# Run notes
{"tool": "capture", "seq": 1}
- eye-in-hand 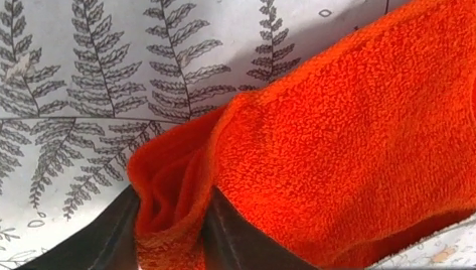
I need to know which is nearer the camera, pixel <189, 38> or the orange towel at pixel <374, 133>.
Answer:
pixel <189, 38>
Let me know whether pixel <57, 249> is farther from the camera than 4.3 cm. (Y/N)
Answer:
Y
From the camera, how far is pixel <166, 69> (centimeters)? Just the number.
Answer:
12.3
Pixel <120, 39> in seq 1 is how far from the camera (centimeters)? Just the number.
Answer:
11.1
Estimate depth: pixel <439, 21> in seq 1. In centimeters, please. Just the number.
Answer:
15.2
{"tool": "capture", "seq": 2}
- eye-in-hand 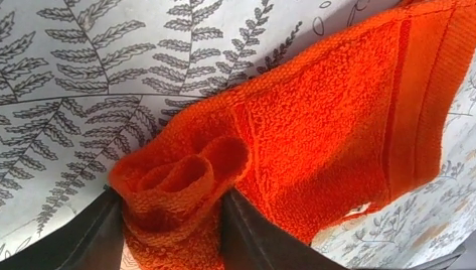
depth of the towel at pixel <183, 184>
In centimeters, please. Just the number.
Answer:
13.0
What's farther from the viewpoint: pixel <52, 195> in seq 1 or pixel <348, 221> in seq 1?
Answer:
pixel <348, 221> in seq 1
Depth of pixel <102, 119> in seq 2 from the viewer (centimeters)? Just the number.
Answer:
12.1
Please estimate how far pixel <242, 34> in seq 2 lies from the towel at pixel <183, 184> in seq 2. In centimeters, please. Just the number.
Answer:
4.9
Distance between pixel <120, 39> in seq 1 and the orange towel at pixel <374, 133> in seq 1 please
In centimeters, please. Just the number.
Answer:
9.9
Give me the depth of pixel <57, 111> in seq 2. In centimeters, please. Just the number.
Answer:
11.0
